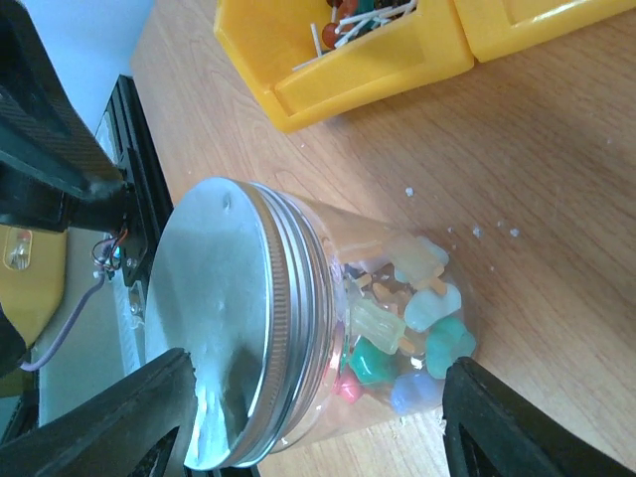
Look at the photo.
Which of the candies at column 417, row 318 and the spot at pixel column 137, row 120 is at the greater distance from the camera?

It would be the spot at pixel column 137, row 120.

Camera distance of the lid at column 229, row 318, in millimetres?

Looks like 99 mm.

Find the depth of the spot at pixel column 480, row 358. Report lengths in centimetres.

About 15.8 cm from the camera.

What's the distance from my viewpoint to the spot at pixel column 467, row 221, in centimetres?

Around 17.2 cm.

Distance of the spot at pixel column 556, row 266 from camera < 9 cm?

no

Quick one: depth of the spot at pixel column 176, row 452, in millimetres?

It's 85 mm away.

